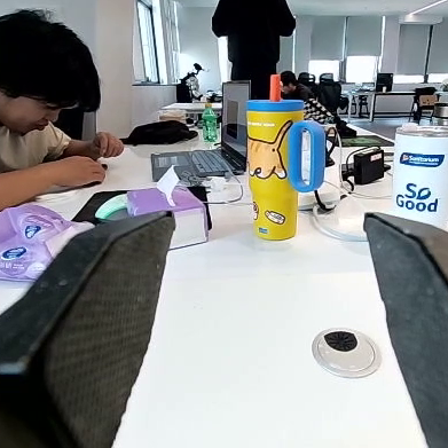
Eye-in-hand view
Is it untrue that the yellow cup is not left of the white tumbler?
yes
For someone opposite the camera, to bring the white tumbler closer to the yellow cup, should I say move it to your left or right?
right
